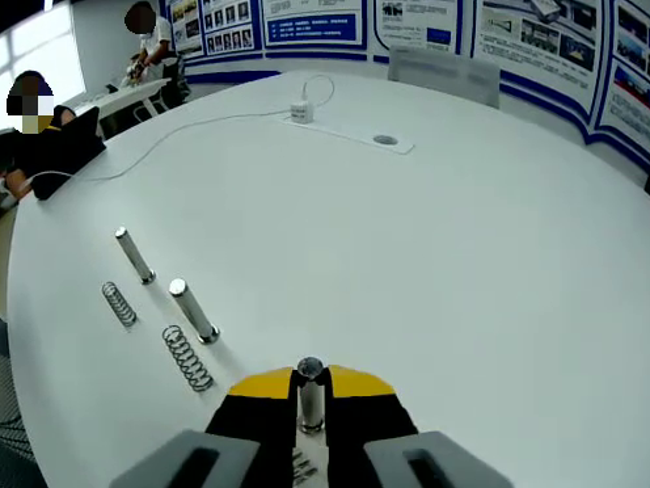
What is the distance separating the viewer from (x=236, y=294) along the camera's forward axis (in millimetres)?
207

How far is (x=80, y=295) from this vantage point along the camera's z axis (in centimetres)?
19.4

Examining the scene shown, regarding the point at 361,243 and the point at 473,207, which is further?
the point at 473,207

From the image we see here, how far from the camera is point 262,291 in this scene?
8.23 inches

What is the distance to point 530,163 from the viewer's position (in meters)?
0.401

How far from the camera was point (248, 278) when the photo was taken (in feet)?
0.716

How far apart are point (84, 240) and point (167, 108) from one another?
2.353m

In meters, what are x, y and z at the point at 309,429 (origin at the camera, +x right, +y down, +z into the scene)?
(-0.007, 0.105, 0.130)

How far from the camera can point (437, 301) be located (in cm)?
19.9

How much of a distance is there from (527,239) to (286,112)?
20.27 inches

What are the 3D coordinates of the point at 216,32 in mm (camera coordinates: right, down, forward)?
(-1314, -2635, 2490)

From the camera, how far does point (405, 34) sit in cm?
156.1

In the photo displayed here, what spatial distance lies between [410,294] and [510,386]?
0.354 feet

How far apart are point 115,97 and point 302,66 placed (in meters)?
1.733

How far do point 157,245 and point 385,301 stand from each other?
22.6cm

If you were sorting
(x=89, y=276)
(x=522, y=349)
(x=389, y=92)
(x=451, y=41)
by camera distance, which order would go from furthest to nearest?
(x=451, y=41)
(x=389, y=92)
(x=89, y=276)
(x=522, y=349)

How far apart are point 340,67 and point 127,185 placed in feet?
7.545

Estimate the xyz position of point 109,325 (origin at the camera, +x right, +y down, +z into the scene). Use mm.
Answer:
(-182, 72, 175)

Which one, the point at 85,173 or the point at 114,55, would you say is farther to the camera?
the point at 114,55

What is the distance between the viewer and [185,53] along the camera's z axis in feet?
10.051

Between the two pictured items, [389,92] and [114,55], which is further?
[114,55]

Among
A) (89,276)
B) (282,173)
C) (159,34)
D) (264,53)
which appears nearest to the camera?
(89,276)

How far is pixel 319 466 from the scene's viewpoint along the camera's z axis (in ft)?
0.383
